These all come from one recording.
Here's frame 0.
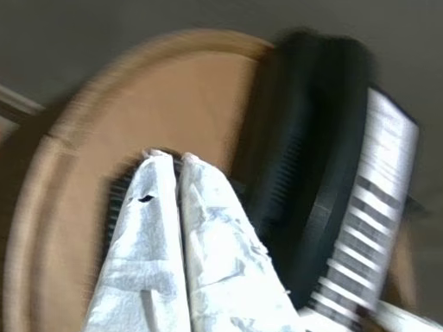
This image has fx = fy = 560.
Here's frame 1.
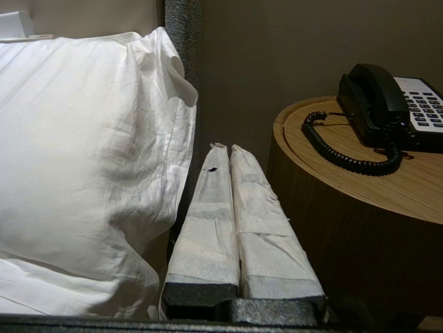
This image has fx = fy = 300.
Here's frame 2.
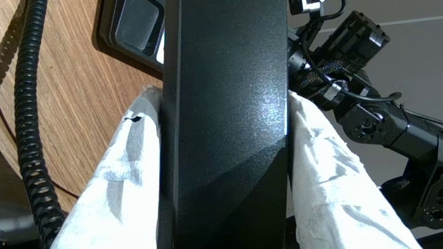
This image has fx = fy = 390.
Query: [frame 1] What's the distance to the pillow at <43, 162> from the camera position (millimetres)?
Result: 287mm
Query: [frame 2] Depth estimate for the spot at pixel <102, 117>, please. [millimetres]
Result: 401mm
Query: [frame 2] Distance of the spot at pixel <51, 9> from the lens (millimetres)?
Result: 340mm
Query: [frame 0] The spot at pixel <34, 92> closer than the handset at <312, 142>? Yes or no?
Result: no
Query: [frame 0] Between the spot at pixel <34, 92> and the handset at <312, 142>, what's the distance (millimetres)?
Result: 577mm
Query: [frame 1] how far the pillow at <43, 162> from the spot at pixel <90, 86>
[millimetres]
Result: 132mm
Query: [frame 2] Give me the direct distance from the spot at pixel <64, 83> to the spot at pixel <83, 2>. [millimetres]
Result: 84mm
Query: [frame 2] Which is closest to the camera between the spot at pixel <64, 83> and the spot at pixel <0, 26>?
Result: the spot at pixel <0, 26>
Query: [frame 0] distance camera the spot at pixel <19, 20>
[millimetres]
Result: 667mm
